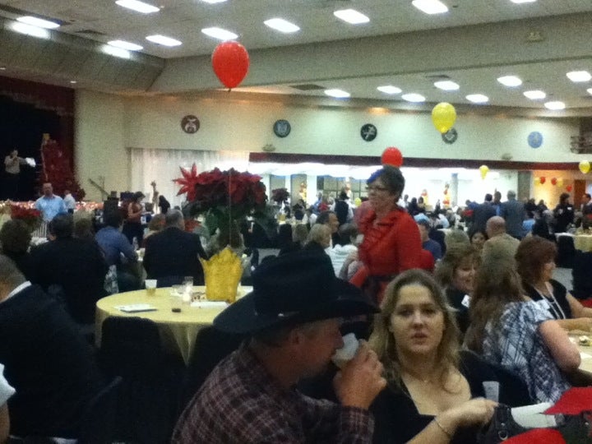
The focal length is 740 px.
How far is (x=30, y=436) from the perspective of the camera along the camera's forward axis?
9.78 ft

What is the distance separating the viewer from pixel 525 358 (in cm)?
320

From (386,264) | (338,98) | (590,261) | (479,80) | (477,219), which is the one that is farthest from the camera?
(338,98)

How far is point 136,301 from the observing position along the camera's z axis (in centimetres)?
527

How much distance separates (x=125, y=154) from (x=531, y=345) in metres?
16.4

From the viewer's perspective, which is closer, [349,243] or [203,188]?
[203,188]

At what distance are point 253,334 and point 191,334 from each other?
316 cm

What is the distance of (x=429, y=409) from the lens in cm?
241

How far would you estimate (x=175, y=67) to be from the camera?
652 inches

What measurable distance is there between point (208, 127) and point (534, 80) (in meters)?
8.13

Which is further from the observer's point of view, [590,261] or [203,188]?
[590,261]

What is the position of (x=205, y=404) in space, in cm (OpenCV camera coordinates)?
(-18, 37, 150)

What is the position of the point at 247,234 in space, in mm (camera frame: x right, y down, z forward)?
(-721, 188, 10945)

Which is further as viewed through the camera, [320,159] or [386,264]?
[320,159]

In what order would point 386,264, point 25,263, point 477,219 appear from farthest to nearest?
point 477,219 → point 25,263 → point 386,264

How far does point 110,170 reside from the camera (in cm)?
1798

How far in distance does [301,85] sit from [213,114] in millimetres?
2737

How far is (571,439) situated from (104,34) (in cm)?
1381

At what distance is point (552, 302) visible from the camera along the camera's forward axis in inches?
167

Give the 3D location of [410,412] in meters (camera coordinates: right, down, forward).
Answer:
(0.36, 0.60, 2.35)

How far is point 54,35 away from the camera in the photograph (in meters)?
13.7

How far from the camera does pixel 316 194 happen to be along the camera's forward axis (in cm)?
2198

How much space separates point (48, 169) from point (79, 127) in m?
1.78
